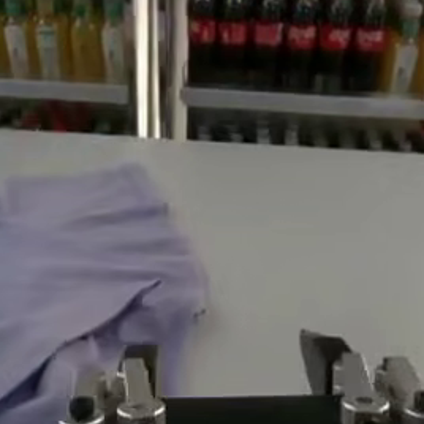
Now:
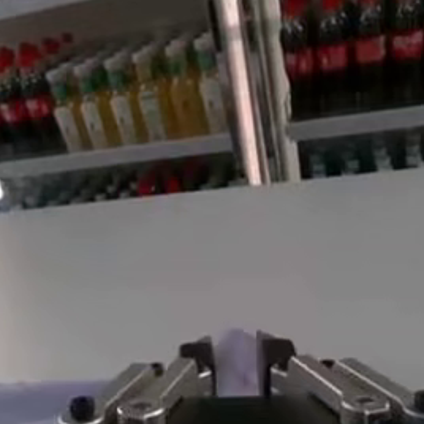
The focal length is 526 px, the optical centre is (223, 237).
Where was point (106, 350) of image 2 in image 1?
[3, 264]
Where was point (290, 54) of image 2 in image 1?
[194, 21]
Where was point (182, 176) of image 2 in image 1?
[69, 121]
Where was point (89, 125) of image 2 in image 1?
out of view
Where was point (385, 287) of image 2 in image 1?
[256, 238]
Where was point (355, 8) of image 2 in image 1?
out of view
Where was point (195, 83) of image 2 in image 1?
[98, 29]
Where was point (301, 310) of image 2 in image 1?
[185, 249]
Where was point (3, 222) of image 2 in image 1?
out of view
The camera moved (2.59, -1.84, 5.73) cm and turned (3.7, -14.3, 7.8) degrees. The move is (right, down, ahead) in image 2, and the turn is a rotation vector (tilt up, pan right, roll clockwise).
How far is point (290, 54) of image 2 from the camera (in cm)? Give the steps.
Match in image 1: (194, 21)
Lens distortion: small
Corrected for the turn = (194, 21) rotated by (-3.7, 14.3, -7.8) degrees = (299, 55)
Parallax in x = 299 − 290 = 9 px, too small to triangulate
Estimated depth ≈ 104.3 cm
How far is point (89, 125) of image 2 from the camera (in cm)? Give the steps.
Match in image 1: out of view, so can't triangulate
Estimated depth ≈ 121.7 cm
